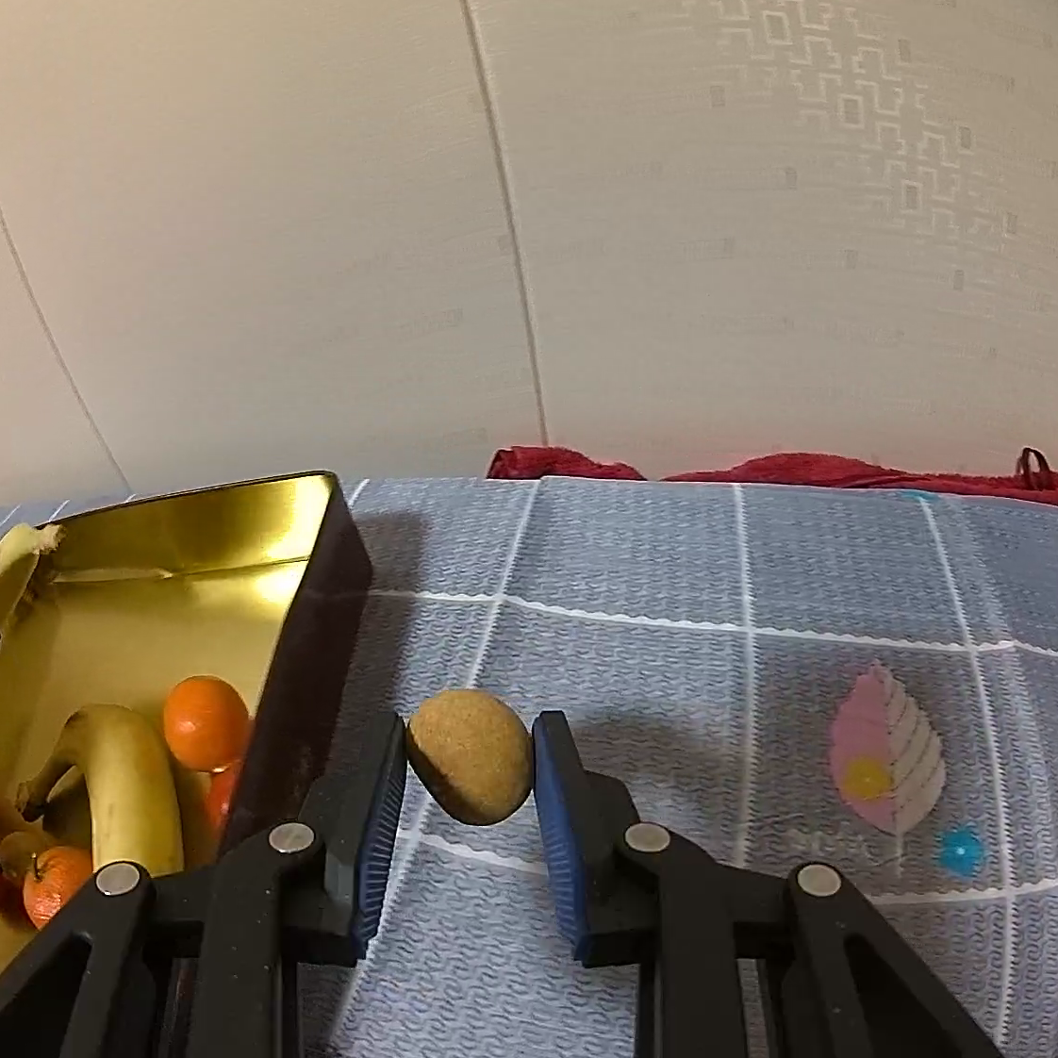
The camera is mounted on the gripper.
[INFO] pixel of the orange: (206, 720)
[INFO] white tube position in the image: Not visible.
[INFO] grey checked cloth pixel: (763, 574)
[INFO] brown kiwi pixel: (471, 768)
